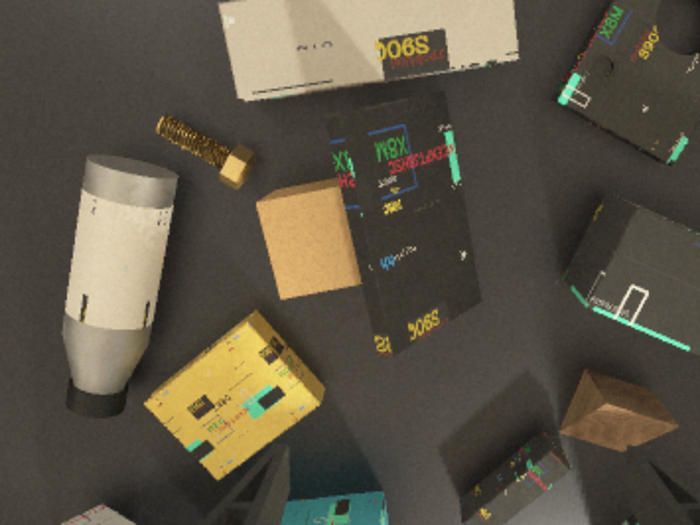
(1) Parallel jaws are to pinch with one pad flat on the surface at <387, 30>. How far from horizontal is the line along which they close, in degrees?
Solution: 90
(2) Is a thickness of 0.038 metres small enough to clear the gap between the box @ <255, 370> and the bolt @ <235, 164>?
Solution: Yes
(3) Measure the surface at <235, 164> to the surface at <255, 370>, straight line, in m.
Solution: 0.107
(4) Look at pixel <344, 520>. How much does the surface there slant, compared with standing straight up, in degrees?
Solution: 0
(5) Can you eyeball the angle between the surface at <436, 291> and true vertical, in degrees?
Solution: 36
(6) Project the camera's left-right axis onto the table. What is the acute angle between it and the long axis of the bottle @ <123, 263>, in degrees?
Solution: 76
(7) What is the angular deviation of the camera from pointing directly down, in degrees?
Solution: 13
